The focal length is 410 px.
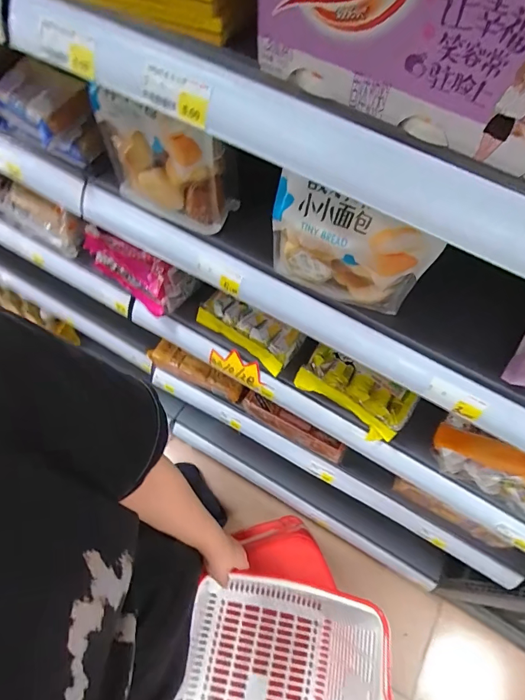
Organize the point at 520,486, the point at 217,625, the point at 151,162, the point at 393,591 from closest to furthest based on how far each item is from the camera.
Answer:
the point at 151,162 → the point at 520,486 → the point at 217,625 → the point at 393,591

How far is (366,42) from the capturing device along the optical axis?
239mm

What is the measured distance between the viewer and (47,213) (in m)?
0.732

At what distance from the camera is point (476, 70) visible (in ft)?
0.718

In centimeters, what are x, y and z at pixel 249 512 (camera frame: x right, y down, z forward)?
(-4.2, 54.3, 134.6)

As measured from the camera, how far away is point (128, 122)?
0.412 meters

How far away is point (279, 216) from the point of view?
14.12 inches

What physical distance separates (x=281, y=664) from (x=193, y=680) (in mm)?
164

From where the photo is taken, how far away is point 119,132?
0.434 meters

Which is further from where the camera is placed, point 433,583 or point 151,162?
point 433,583

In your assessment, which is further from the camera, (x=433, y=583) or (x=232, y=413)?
(x=433, y=583)

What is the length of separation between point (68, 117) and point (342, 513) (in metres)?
1.158

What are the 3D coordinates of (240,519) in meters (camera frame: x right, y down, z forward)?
(-0.073, 0.562, 1.340)

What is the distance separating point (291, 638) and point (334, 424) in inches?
18.05

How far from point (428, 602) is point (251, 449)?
722mm

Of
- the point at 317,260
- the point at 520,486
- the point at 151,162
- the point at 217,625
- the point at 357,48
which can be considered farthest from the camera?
the point at 217,625

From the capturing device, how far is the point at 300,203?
339 mm

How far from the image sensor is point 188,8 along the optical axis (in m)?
0.315

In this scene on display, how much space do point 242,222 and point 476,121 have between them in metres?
0.345

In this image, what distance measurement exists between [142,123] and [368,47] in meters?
0.244

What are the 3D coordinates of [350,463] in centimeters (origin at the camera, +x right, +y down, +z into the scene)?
(18.8, 24.1, 86.0)

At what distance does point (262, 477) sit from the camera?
126.6 centimetres
